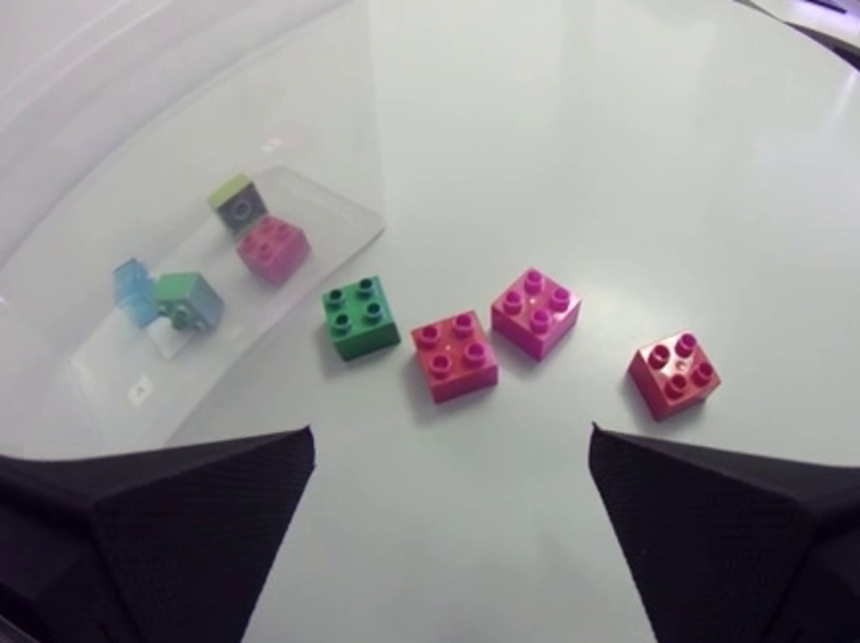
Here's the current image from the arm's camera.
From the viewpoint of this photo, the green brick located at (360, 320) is 215mm away.
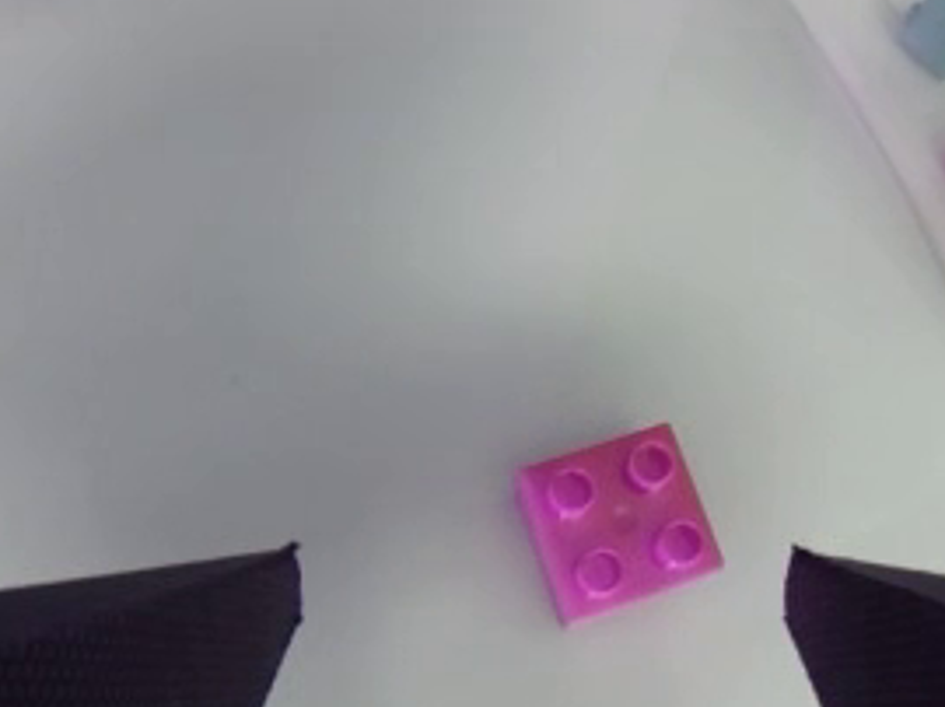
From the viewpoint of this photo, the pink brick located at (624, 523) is 148mm away.
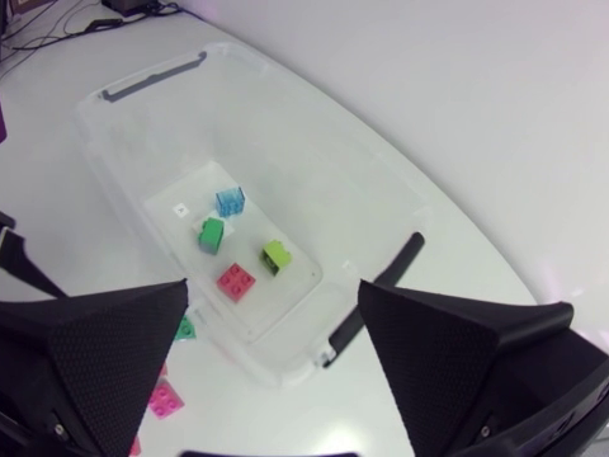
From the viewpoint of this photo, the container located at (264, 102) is 283mm away.
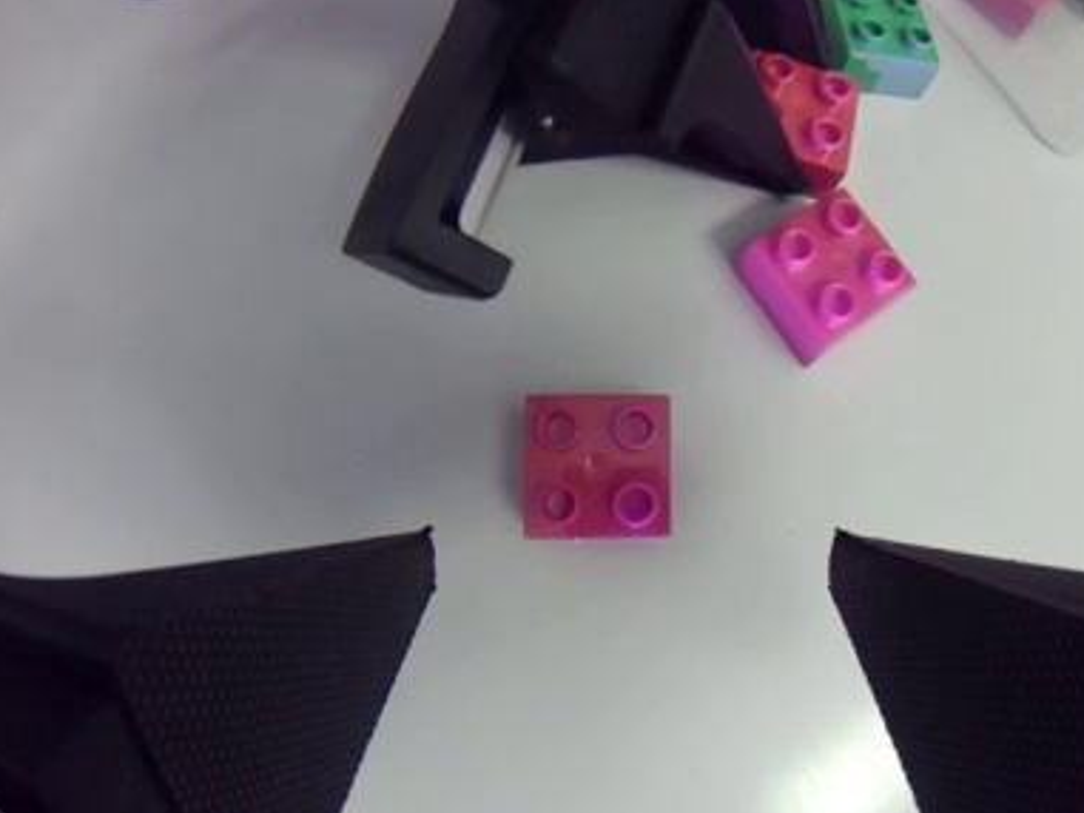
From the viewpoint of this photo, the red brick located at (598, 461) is 137mm away.
